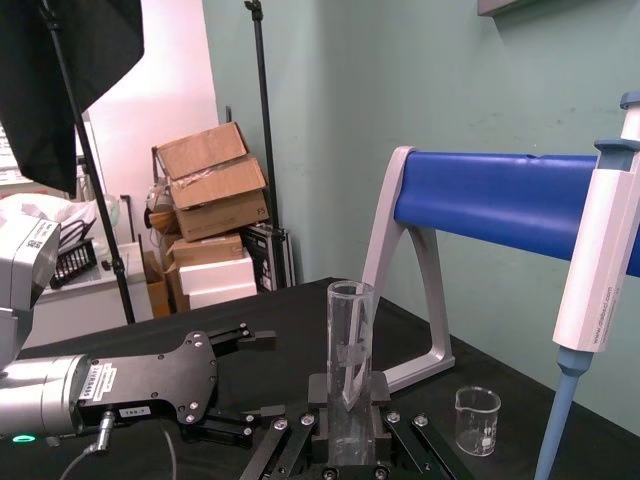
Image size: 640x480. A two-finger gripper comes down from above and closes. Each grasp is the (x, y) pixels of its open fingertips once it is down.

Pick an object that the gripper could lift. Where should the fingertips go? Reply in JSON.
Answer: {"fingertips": [[443, 418], [511, 432]]}

